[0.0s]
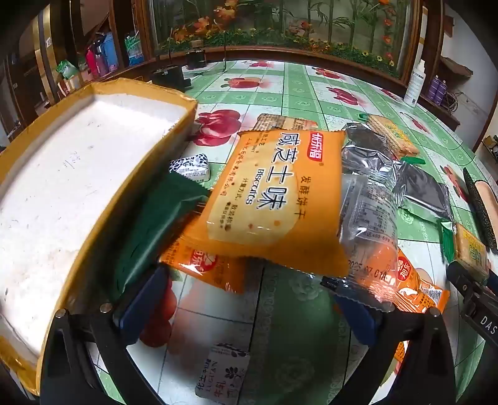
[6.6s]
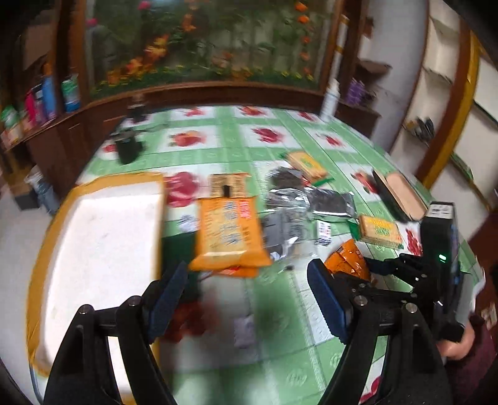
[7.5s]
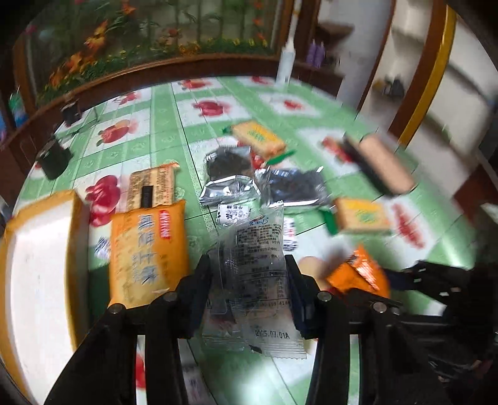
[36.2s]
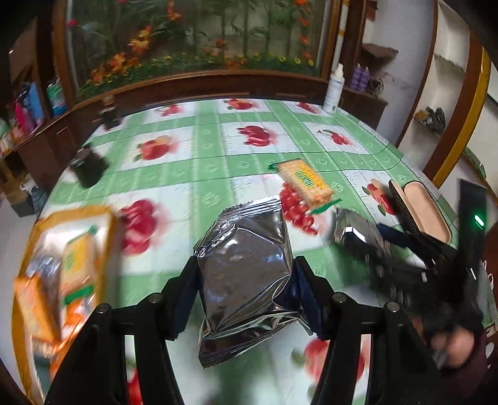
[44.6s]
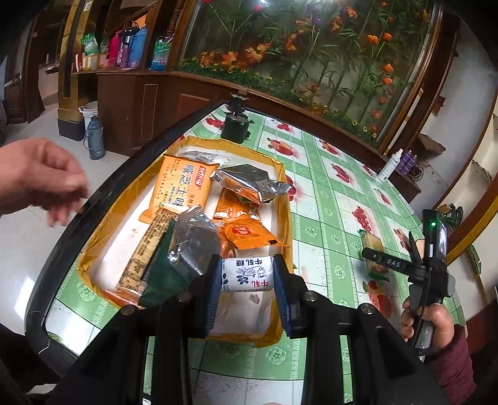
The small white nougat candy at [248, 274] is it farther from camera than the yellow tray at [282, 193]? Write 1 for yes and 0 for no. 0
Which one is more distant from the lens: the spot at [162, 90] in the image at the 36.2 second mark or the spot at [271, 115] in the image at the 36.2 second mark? the spot at [162, 90] in the image at the 36.2 second mark
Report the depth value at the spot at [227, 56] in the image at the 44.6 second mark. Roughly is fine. about 101 cm
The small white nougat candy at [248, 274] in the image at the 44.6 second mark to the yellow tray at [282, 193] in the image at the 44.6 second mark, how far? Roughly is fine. about 15 cm
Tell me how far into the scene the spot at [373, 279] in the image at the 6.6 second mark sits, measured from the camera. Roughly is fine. about 22 cm
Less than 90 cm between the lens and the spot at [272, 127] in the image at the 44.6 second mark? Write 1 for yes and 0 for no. 1
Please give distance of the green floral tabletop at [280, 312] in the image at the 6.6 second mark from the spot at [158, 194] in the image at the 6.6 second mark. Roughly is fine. about 25 cm
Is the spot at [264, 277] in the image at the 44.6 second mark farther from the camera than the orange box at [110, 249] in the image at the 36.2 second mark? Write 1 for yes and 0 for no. 0
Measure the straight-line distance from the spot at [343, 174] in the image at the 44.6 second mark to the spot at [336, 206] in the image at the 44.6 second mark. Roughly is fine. about 21 cm
